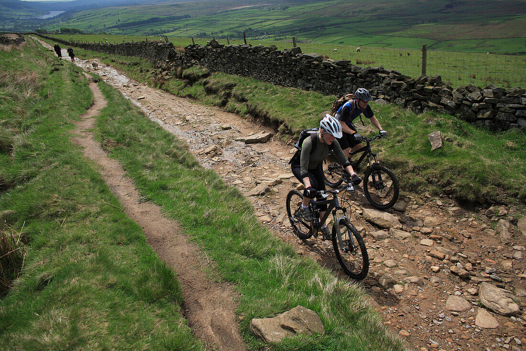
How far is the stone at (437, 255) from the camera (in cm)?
614.8
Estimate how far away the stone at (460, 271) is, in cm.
568.0
